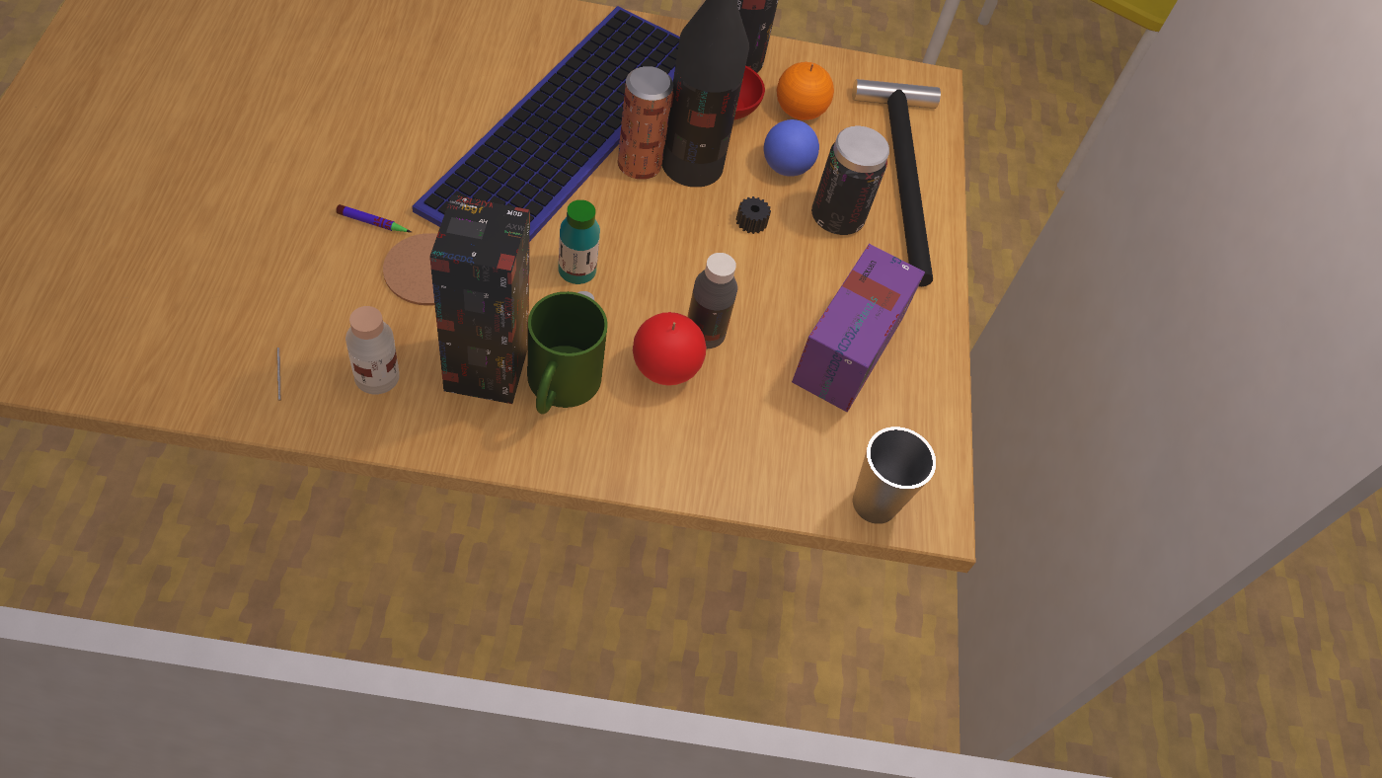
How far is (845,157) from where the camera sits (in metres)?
1.242

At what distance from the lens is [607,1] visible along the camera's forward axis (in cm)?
260.8

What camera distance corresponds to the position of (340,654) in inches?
67.71

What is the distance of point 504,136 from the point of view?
1334 mm

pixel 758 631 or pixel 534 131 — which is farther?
pixel 758 631

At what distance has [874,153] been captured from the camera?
49.17 inches

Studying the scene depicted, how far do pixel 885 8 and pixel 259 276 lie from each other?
6.405 feet

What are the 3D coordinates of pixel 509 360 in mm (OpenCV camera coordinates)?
(-175, -27, 1091)

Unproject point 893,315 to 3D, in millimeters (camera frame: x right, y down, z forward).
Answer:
(210, -76, 1173)

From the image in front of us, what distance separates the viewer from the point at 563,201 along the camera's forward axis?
130.3cm

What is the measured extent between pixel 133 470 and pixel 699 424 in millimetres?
1134

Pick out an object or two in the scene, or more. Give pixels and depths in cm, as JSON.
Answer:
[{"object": "mug", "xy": [566, 334], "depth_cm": 118.2}, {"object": "bottle", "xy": [578, 243], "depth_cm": 119.4}]

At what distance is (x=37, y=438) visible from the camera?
1.846 meters

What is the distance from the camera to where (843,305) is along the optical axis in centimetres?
117.2

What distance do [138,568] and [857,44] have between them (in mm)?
1870

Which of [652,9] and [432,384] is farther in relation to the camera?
[652,9]

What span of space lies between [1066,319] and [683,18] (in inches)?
53.83

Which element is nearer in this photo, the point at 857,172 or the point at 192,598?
the point at 857,172
